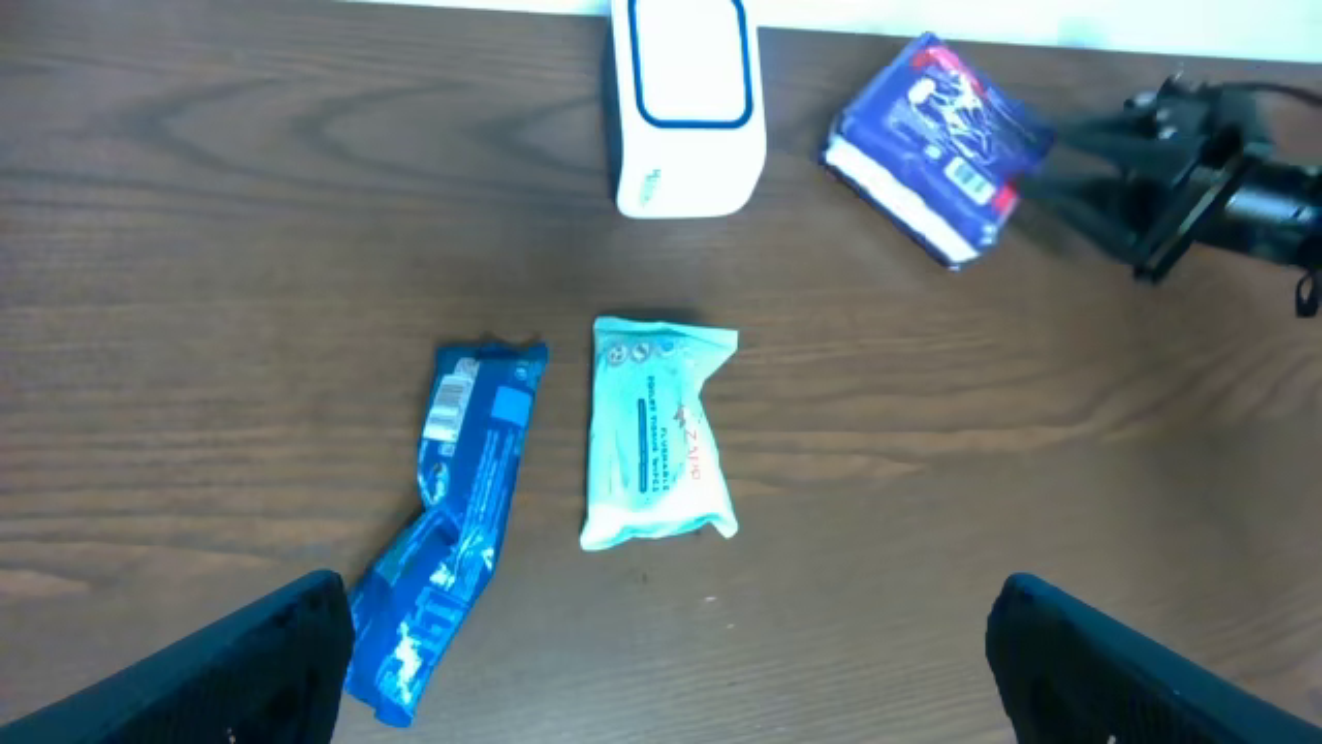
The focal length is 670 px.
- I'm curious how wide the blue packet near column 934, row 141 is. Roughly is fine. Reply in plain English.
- Somewhere near 5 in.
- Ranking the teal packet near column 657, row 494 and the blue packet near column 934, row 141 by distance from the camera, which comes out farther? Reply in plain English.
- Farther: the blue packet
